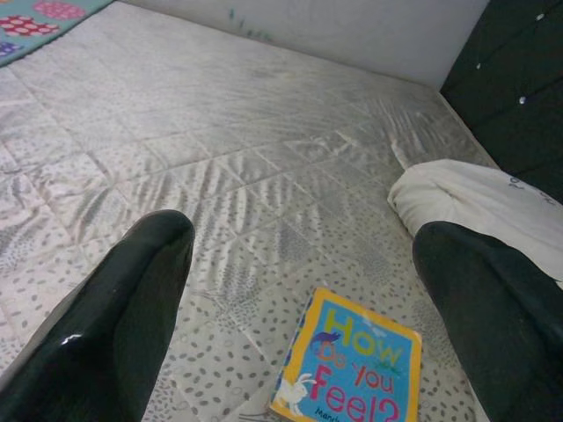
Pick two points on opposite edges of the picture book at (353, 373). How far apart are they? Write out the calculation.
Real size ≈ 17.5 cm
Edge pixels: (291, 347), (418, 401)
Apparent size = √((418 − 291)² + (401 − 347)²) = 138 px
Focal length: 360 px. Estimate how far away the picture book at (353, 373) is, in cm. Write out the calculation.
Depth = focal length × real size / apparent size = 360 × 17.5 / 138 = 45.7 cm
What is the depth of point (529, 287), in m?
0.065
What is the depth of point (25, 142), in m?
0.619
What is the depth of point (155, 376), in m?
0.081
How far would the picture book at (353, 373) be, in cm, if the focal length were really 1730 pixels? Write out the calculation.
Depth = focal length × real size / apparent size = 1730 × 17.5 / 138 = 219.4 cm
